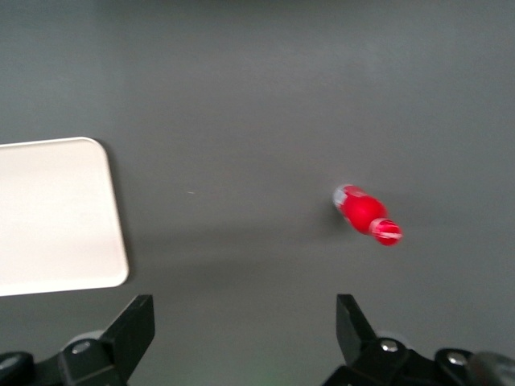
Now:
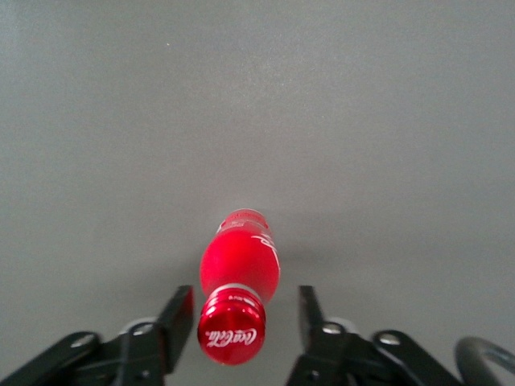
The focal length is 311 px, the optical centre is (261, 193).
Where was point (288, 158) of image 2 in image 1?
[380, 164]
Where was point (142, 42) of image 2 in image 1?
[309, 85]
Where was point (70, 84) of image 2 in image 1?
[264, 105]
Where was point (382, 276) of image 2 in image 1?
[420, 238]
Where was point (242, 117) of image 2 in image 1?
[358, 136]
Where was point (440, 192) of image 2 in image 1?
[463, 194]
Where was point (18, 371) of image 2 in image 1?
on the gripper
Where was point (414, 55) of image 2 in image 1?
[465, 113]
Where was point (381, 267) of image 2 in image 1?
[420, 232]
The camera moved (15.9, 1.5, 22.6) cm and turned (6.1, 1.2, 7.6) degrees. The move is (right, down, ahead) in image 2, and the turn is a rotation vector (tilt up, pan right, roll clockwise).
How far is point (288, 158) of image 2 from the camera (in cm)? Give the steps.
Same point in image 1: (380, 164)
Lens distortion: small
Corrected for the turn = (380, 164) rotated by (-6.1, -1.2, -7.6) degrees = (369, 182)
Shift in x = 369 − 288 = 81 px
Pixels from centre = 369 − 261 = 108 px
Depth = (focal length × move right − pixels from centre × move ahead) ÷ shift = (311 × 15.9 − 108 × 22.6) ÷ 81 = (4944.9 − 2440.8) ÷ 81 = 2504.1 ÷ 81 = 30.9 cm
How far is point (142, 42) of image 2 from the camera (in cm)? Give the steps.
Same point in image 1: (309, 85)
Lens distortion: small
Corrected for the turn = (309, 85) rotated by (-6.1, -1.2, -7.6) degrees = (289, 116)
Shift in x = 289 − 142 = 147 px
Pixels from centre = 289 − 261 = 28 px
Depth = (focal length × move right − pixels from centre × move ahead) ÷ shift = (311 × 15.9 − 28 × 22.6) ÷ 147 = (4944.9 − 632.8) ÷ 147 = 4312.1 ÷ 147 = 29.3 cm
